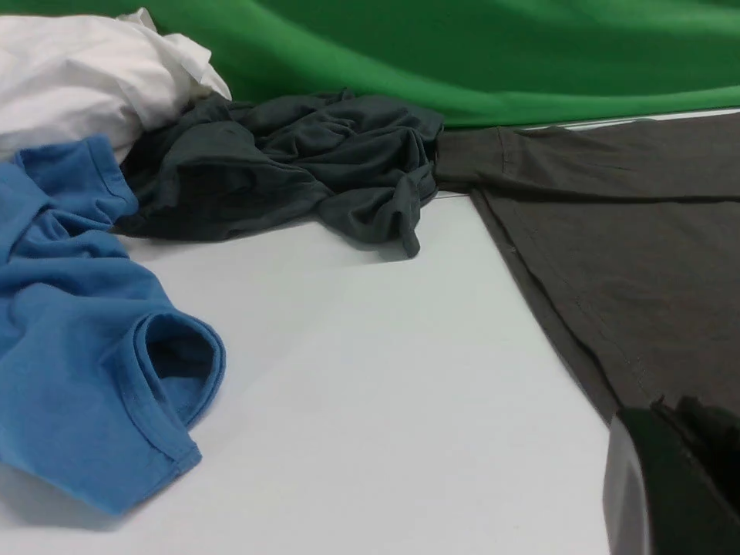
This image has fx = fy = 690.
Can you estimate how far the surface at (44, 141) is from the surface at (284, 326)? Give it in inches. ~8.5 inches
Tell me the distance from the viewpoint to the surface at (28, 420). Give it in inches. ~12.3 inches
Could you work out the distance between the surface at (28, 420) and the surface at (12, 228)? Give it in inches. ~5.6 inches
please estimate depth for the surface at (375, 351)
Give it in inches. ~15.2 inches
